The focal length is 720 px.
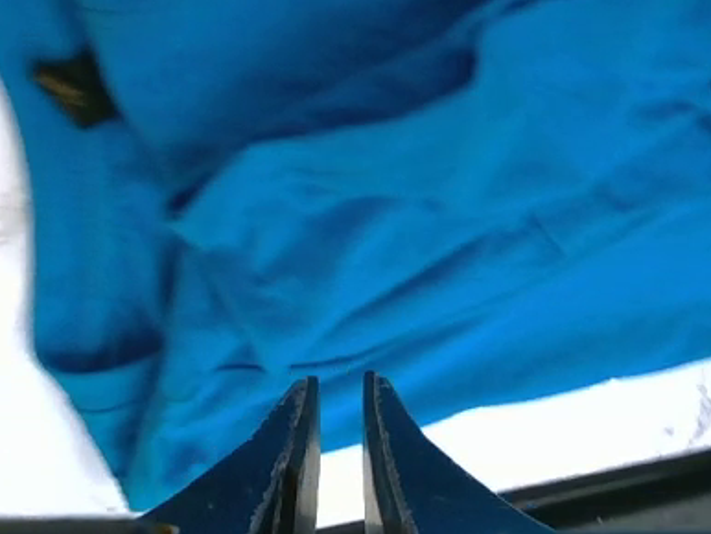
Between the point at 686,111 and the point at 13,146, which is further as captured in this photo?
the point at 686,111

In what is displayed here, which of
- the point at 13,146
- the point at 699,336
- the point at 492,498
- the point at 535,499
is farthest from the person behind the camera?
the point at 535,499

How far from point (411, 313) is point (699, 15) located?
117 mm

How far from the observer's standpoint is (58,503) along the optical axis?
0.240m

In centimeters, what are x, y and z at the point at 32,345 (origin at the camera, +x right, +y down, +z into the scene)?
(-9.1, 2.2, 20.1)

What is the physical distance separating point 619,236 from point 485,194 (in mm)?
76

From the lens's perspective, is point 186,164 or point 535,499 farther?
point 535,499

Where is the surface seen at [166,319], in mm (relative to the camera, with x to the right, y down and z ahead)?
(-54, 15, 204)

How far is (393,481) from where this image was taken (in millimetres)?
91

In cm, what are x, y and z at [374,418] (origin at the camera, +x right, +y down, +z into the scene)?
(0.3, 2.5, 11.8)

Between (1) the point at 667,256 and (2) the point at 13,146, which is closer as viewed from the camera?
(2) the point at 13,146

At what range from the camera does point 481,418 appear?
0.288 metres

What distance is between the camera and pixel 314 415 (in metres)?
0.125

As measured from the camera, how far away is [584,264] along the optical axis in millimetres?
257

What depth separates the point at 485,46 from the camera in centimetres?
17.9

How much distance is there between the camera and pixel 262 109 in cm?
18.1

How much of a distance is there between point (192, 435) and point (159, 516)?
152 millimetres

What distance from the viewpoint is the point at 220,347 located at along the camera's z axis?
8.12 inches

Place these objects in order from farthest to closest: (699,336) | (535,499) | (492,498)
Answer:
(535,499)
(699,336)
(492,498)

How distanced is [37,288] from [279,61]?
91 mm

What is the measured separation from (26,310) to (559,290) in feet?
0.575

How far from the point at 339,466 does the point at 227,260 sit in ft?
0.374

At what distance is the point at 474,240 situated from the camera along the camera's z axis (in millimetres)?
231
